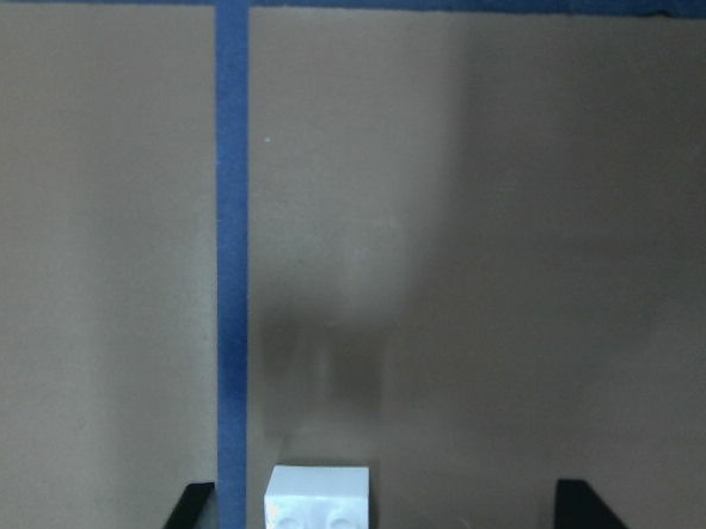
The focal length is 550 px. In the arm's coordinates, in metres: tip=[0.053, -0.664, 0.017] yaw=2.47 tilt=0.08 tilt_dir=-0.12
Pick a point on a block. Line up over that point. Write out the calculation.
Block: at (315, 521)
Going straight down, the gripper lands at: (388, 447)
Error right in the image ≈ -0.023 m
Error up in the image ≈ -0.017 m
Image right, in the arm's axes = (cos(yaw), sin(yaw)) = (cos(2.47), sin(2.47)) = (-0.783, 0.622)
Image up, in the arm's axes = (-sin(yaw), cos(yaw)) = (-0.622, -0.783)
Move = error right · image right + error up · image up = -0.023 · (-0.783, 0.622) + (-0.017) · (-0.622, -0.783) = (0.029, -0.001) m
Goal = tip + move = (0.053, -0.664) + (0.029, -0.001) = (0.082, -0.665) m
Length of the move = √(0.029² + (-0.001)²) = 0.029 m
Lined up already (within 0.02 m)? 0.029 ≥ 0.02, so no
